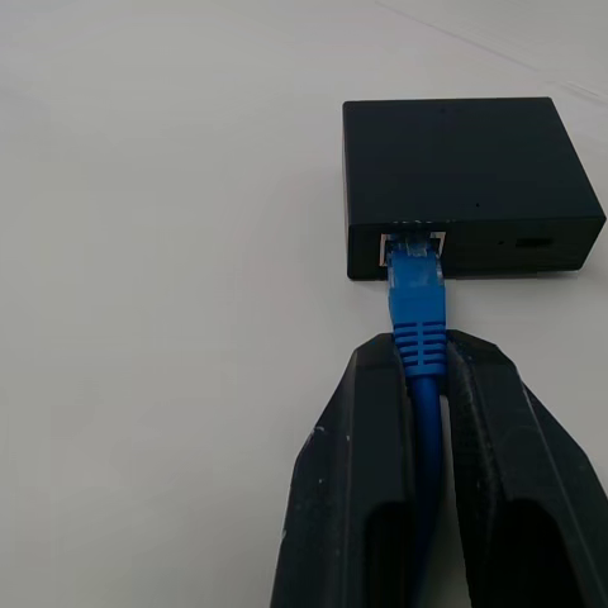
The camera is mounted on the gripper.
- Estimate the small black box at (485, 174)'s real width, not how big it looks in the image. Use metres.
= 0.058
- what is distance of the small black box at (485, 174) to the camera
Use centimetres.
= 11.8
